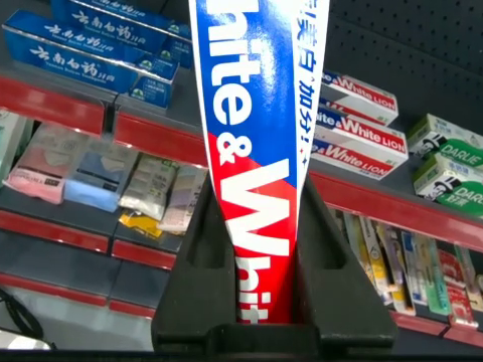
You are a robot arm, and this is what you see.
Input: Work out how long the toothpaste box at pixel (59, 48) is. No need to be exact. Write numbers in words.
Output: eighteen centimetres
Input: How far does the camera sit from the toothpaste box at pixel (59, 48)? No need to be exact. Write numbers in words.
Output: thirty-six centimetres
Input: How wide is the toothpaste box at pixel (59, 48) from the gripper's point of view? No need to be exact. Write numbers in words.
Output: six centimetres
Input: What's the camera depth reading for the pale green pack at pixel (451, 184)? No need to be exact. Write numbers in words.
Output: forty-two centimetres
